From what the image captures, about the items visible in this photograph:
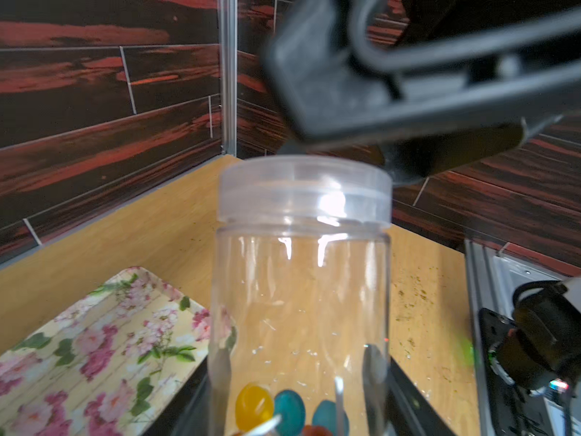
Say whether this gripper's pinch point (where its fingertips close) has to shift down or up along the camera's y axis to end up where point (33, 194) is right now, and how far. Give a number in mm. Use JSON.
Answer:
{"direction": "up", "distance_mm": 86}

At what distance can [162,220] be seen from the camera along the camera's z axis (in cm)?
49.8

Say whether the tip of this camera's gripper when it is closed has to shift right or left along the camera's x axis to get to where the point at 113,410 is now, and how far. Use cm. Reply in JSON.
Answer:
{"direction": "left", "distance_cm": 19.5}

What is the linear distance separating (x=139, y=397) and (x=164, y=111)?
50.3cm

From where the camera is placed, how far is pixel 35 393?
0.266 m

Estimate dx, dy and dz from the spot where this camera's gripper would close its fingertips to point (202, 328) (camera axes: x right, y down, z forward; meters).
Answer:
(-0.126, 0.096, 0.253)

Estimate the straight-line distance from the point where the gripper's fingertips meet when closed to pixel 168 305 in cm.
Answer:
33.4

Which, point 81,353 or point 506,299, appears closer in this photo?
point 81,353

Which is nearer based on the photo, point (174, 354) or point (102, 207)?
point (174, 354)

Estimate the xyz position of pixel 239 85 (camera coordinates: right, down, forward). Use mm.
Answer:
(-142, -346, 686)

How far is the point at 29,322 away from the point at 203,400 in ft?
1.359

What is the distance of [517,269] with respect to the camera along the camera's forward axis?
564 mm

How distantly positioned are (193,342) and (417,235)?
0.539m

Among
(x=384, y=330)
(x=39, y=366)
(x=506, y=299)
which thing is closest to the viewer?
(x=384, y=330)

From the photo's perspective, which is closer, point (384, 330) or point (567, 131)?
point (384, 330)

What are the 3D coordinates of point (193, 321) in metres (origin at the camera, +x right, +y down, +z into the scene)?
(-0.141, 0.140, 0.354)

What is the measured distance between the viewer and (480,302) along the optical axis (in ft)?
1.552

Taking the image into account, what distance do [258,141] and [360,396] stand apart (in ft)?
2.424

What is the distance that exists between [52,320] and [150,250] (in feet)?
0.498

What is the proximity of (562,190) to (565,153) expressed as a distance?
7.3 cm

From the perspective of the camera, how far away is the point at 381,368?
0.069m

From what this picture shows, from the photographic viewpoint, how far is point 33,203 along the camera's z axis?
1.291 ft

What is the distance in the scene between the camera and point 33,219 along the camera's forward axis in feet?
1.315

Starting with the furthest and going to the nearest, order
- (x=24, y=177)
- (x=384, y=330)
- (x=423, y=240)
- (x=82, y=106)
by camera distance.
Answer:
1. (x=423, y=240)
2. (x=82, y=106)
3. (x=24, y=177)
4. (x=384, y=330)

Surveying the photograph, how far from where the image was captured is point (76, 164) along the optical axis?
0.427 m

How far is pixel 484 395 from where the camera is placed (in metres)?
0.345

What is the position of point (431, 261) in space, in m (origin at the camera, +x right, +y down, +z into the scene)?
(0.315, 0.091, 0.542)
